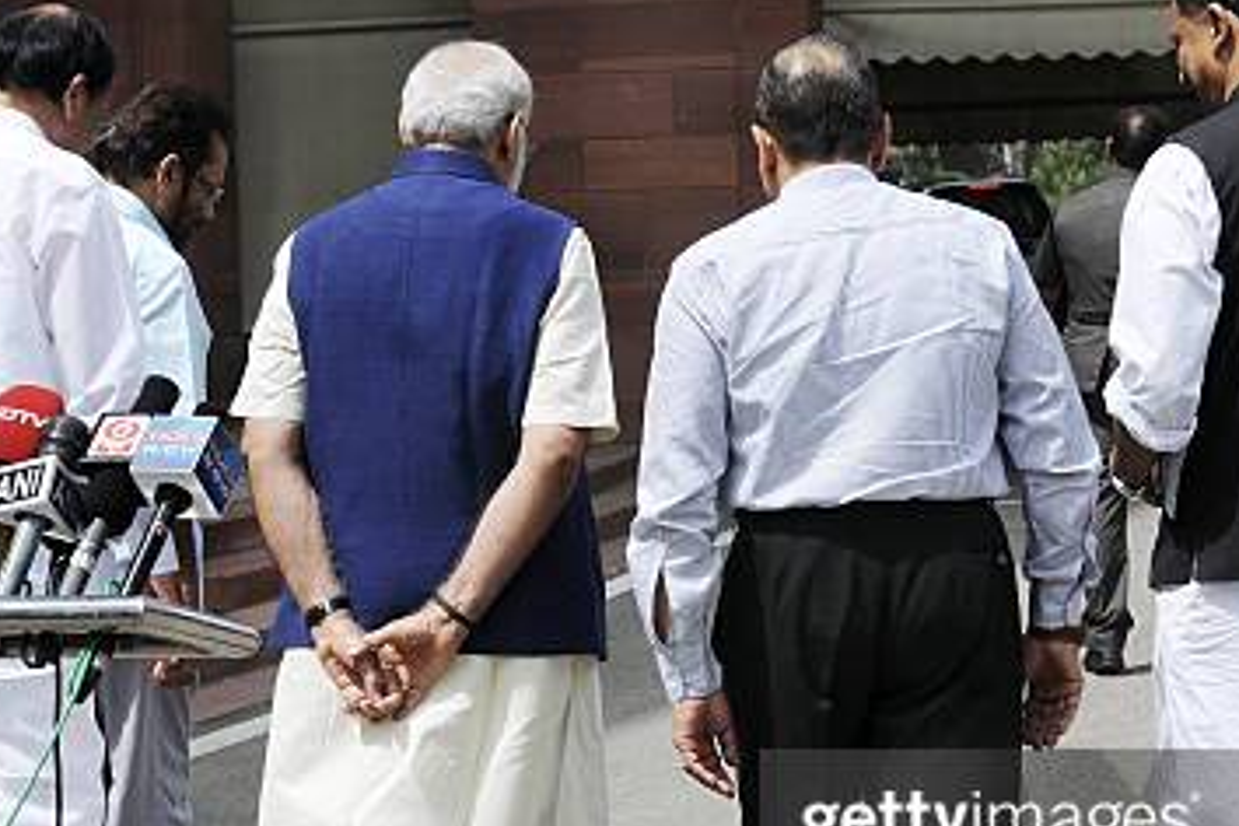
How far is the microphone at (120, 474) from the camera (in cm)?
364.5
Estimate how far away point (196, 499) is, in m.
3.639
